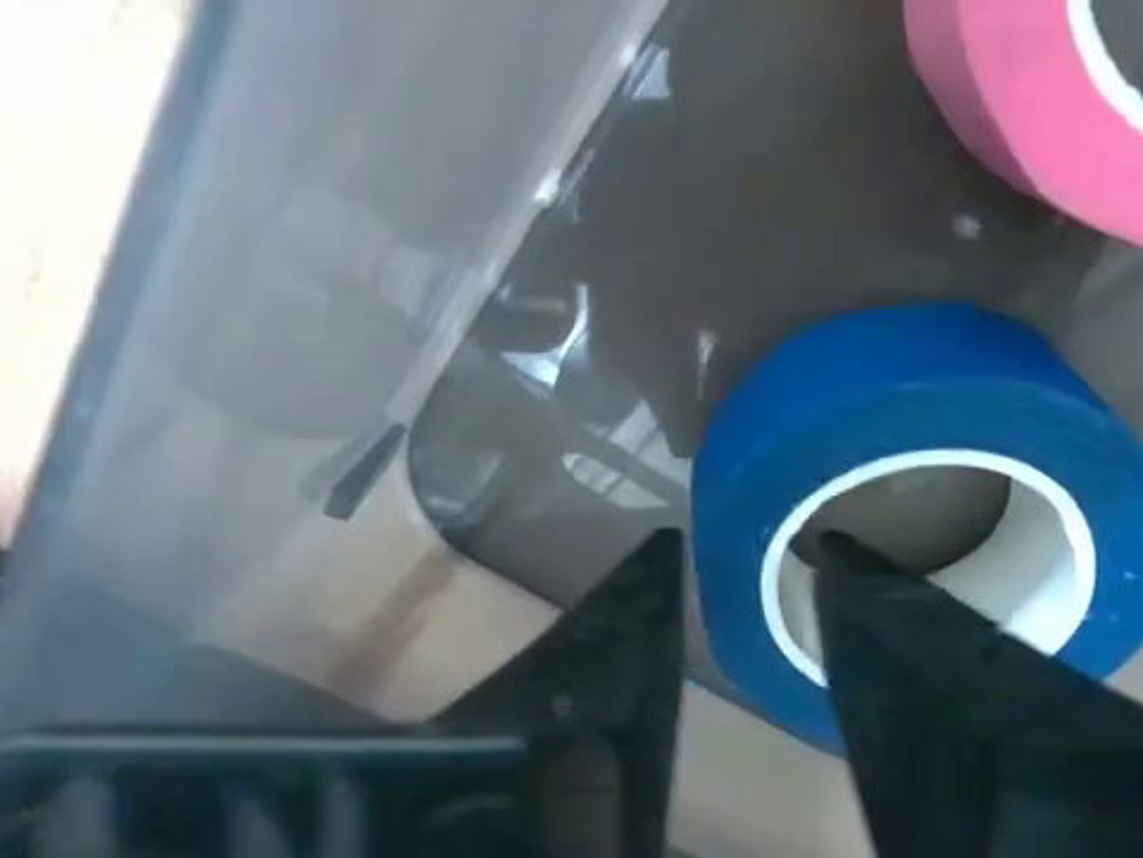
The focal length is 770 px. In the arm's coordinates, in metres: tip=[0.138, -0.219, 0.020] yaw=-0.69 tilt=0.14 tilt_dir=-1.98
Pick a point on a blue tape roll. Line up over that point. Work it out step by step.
Blue tape roll: at (925, 384)
Where the gripper would land: (745, 571)
Gap right in the picture ≈ 0.019 m
Gap up in the picture ≈ 0.032 m
Picture right, in the arm's axes = (cos(yaw), sin(yaw)) = (cos(-0.69), sin(-0.69)) = (0.771, -0.637)
Picture up, in the arm's axes = (-sin(yaw), cos(yaw)) = (0.637, 0.771)
Move = gap right × picture right + gap up × picture up = 0.019 × (0.771, -0.637) + 0.032 × (0.637, 0.771) = (0.035, 0.013) m
Goal = tip + move = (0.138, -0.219) + (0.035, 0.013) = (0.173, -0.206) m
Distance to move = √(0.035² + 0.013²) = 0.037 m
Already lined up (within 0.02 m)? 0.037 ≥ 0.02, so no
